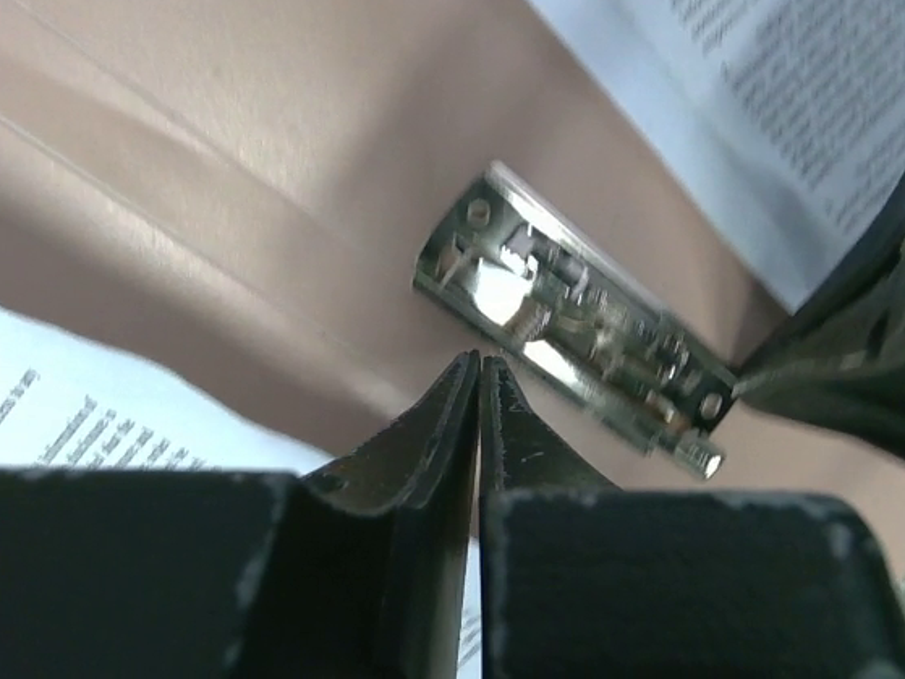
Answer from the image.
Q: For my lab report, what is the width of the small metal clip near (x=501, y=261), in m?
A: around 0.035 m
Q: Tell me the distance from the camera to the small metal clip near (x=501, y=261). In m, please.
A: around 0.155 m
